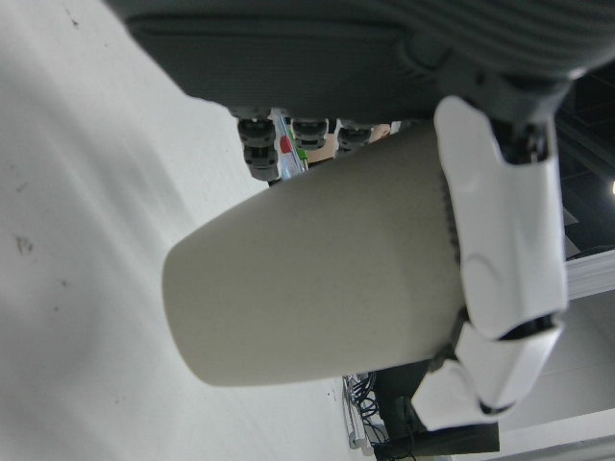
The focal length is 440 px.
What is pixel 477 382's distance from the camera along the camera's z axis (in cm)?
9.4

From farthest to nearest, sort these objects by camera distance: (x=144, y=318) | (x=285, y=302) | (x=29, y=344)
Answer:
(x=144, y=318)
(x=29, y=344)
(x=285, y=302)

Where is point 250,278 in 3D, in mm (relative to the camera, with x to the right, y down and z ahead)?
(-16, 13, 119)

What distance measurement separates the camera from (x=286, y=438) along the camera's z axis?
404mm

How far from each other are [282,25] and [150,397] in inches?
7.81

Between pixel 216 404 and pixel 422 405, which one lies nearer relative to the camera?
pixel 422 405

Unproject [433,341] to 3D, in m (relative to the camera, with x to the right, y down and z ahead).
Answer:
(0.030, 0.027, 0.108)

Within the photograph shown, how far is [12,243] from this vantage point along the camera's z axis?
16.0 cm

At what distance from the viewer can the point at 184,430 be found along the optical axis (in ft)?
0.78

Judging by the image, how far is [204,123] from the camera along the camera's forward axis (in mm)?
410

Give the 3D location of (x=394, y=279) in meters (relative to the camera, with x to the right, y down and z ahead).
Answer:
(0.020, 0.012, 0.104)

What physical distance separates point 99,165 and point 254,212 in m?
0.14

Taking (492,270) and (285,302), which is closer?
(492,270)

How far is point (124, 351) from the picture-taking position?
8.13 inches

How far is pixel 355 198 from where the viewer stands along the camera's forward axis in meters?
0.11

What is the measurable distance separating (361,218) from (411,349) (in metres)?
0.04

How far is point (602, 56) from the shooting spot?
0.06 m

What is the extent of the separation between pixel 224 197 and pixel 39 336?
260 mm

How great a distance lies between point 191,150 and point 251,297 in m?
0.27

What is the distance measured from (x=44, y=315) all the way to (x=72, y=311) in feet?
0.05

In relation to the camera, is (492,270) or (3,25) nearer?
(492,270)

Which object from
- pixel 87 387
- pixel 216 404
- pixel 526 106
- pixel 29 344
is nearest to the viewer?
pixel 526 106

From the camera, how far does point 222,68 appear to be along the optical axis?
8.4cm
